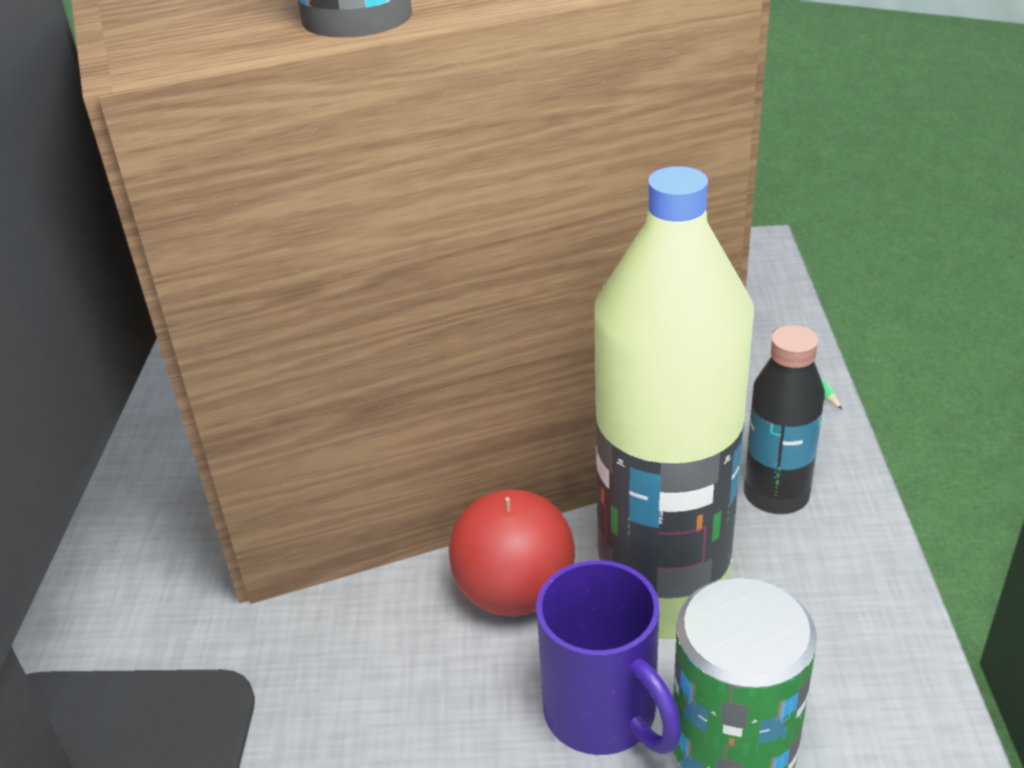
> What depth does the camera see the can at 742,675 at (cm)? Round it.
It's roughly 58 cm from the lens.
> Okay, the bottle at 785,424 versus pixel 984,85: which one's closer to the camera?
The closer one is the bottle at 785,424.
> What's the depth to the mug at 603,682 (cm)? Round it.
63 cm, roughly.
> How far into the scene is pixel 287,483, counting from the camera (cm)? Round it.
Close to 73 cm.
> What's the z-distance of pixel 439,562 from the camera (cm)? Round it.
It's 80 cm away.
